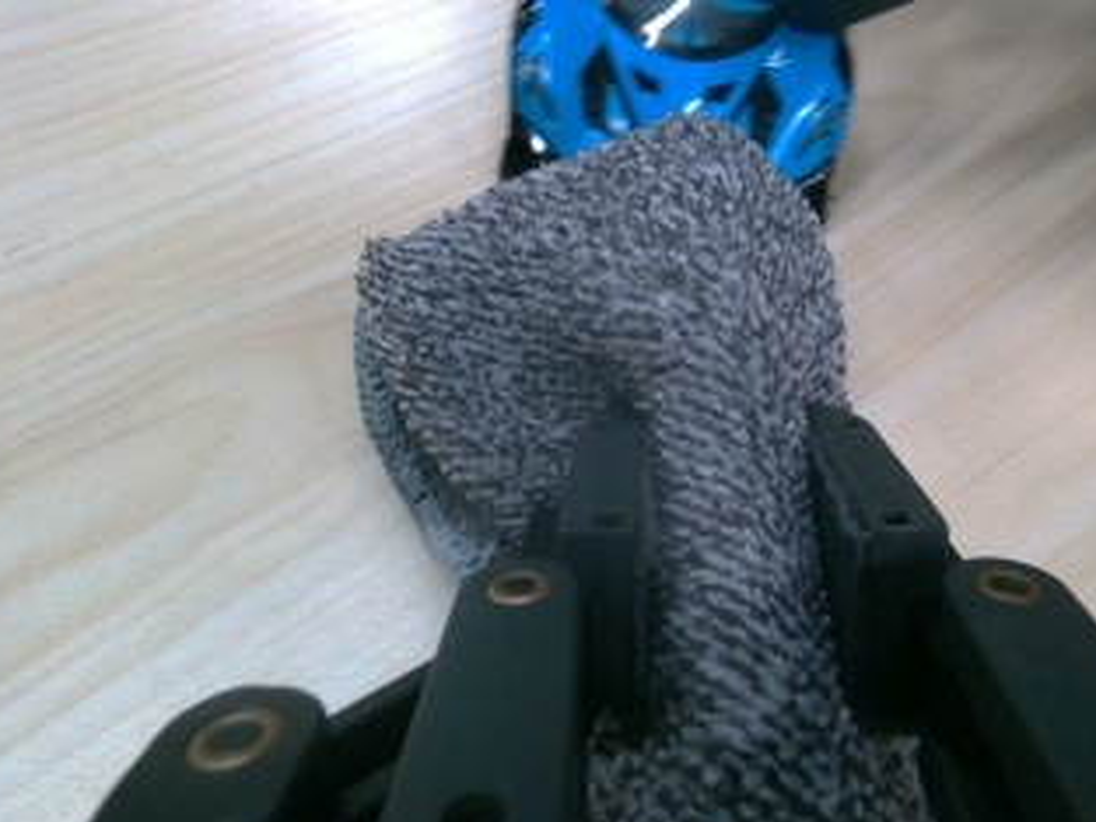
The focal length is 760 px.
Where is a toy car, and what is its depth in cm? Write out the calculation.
Position in the image: (625, 61)
Endpoints: (512, 73), (849, 114)
Apparent span = sqrt((849 - 512)^2 + (114 - 73)^2) = 339 px
Physical span ≈ 6.4 cm
Distance = focal length * physical span / apparent span = 760 * 6.4 / 339 = 14.3 cm
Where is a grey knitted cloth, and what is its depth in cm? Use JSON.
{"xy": [625, 281], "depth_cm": 8.5}
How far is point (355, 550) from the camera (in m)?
0.123
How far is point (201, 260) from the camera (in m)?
0.141
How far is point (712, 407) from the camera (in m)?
0.079
